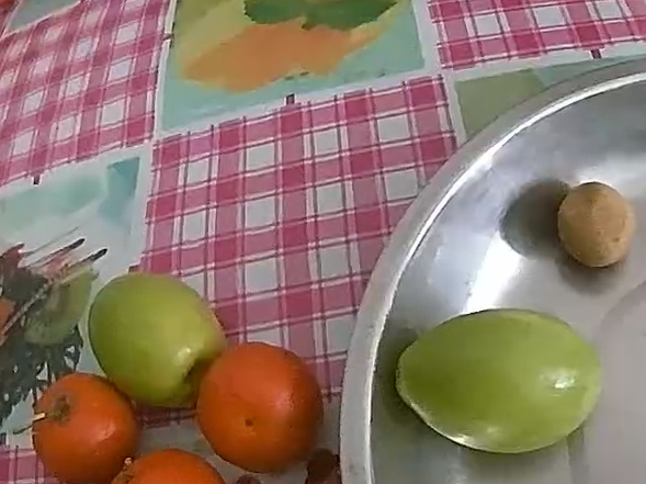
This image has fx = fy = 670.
Suppose the picture is drawn on a screen starting at its top row. Which shows up first, the mango or the small round fruit at (593, 224)?
Answer:
the small round fruit
Once the picture is rotated 180 degrees, which would have the larger top-origin y pixel value, the small round fruit at (593, 224) or the mango?
Answer:
the small round fruit
